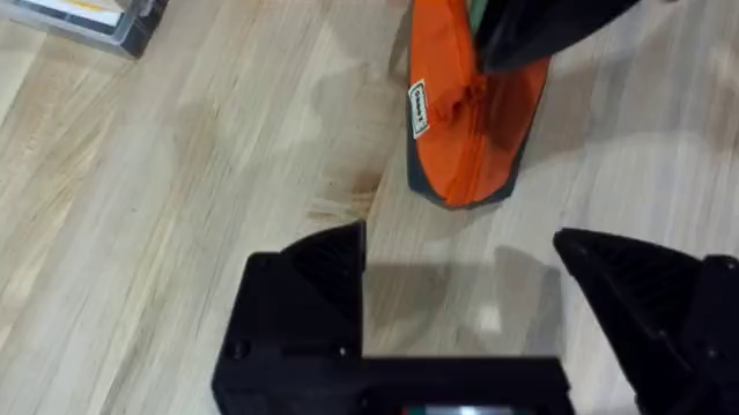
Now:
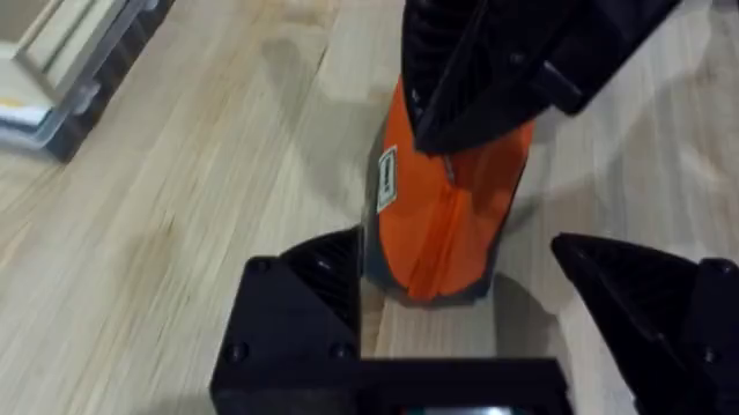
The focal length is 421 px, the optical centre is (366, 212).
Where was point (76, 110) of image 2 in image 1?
[142, 12]
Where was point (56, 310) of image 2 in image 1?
[139, 171]
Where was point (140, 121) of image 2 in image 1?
[192, 23]
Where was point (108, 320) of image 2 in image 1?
[174, 181]
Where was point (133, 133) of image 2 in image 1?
[187, 33]
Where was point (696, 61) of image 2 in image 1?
out of view
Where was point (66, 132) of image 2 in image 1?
[136, 32]
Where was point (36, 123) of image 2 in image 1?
[114, 24]
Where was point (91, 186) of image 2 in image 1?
[158, 78]
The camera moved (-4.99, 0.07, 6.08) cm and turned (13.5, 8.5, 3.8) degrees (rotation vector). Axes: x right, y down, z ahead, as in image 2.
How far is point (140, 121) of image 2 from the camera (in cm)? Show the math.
In image 1: (192, 23)
Lens distortion: small
Without the rotation = (192, 23) rotated by (-13.5, -8.5, -3.8) degrees = (120, 137)
Shift in x = 120 - 140 = -20 px
Pixels from centre = 120 - 366 = -246 px
Depth = (focal length × move right - pixels from centre × move ahead) / shift = (421 × (-4.99) - (-246) × 6.08) / (-20) = (-2100.79 - (-1495.68)) / (-20) = -605.11 / (-20) = 30.3 cm
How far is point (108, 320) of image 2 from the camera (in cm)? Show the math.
In image 1: (174, 181)
Lens distortion: small
Without the rotation = (174, 181) rotated by (-13.5, -8.5, -3.8) degrees = (90, 299)
Shift in y = 299 - 320 = -21 px
Pixels from centre = 299 - 212 = 87 px
Depth = (focal length × move down - pixels from centre × move ahead) / shift = (421 × 0.07 - 87 × 6.08) / (-21) = (29.47 - 528.96) / (-21) = -499.49 / (-21) = 23.8 cm
